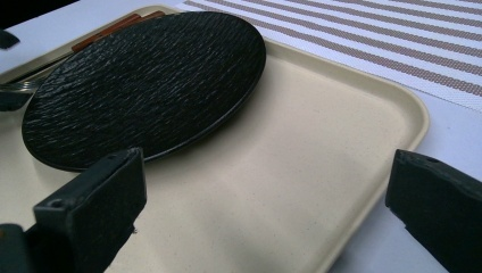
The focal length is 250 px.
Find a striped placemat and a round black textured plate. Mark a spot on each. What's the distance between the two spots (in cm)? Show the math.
Striped placemat: at (368, 34), depth ≈ 23.4 cm
Round black textured plate: at (141, 85), depth ≈ 21.9 cm
Gap in the image plane ≈ 21.7 cm
Depth gap = 23.4 - 21.9 = 1.5 cm
Distance = √(gap in the image plane² + depth gap²) = √(21.7² + 1.5²) = 21.8 cm
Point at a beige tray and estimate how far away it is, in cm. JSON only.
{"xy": [318, 141], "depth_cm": 16.2}
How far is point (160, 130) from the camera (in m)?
0.177
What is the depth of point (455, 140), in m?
0.149
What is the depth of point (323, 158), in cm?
15.3
